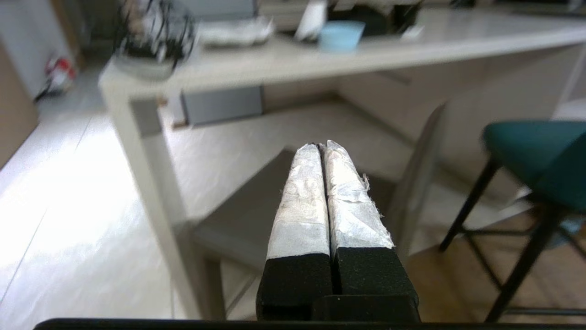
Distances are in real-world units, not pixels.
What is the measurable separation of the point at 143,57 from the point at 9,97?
2398 mm

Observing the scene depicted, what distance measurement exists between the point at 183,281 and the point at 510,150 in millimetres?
1000

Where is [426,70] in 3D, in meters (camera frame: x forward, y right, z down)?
(1.707, 0.768, -0.567)

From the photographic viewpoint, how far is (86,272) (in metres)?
1.204

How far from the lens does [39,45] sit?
3330 millimetres

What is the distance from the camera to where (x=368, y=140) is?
2117 millimetres

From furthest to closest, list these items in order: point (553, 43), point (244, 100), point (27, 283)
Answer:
point (244, 100), point (27, 283), point (553, 43)

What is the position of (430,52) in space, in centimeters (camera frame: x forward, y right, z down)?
(77.7, 36.1, -30.8)

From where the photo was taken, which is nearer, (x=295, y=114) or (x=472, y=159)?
(x=472, y=159)

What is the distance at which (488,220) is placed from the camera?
1.407m

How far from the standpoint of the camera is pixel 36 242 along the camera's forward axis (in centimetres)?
135.4

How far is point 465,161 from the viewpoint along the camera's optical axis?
1.601 m

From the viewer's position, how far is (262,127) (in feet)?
7.631

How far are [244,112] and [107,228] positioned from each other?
1367 mm

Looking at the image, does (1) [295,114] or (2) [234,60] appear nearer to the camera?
(2) [234,60]

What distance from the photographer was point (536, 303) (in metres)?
1.054

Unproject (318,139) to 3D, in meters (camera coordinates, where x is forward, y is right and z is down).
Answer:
(2.145, 0.182, -0.215)

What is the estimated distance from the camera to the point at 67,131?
2359mm

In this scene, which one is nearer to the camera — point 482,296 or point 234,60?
point 234,60

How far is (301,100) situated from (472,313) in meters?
2.086

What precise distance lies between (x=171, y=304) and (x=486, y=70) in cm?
167.5

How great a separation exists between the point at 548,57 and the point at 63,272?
2108 mm

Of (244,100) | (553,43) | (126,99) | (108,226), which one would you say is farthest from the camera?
(244,100)
